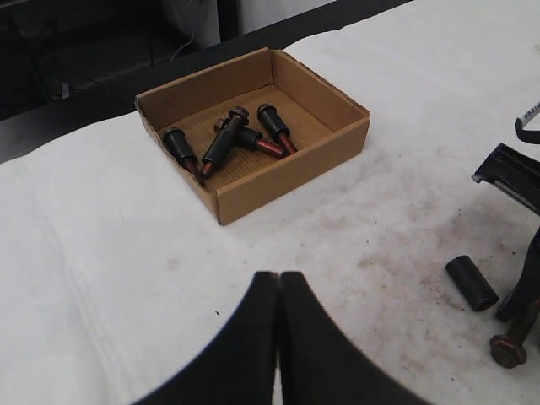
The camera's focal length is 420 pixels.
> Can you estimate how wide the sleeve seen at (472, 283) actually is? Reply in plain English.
Edge to edge, the sleeve seen at (472, 283) spans 1.8 cm.
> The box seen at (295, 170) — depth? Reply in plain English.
The box seen at (295, 170) sits 33.5 cm from the camera.
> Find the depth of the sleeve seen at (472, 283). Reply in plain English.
The camera is separated from the sleeve seen at (472, 283) by 27.3 cm.
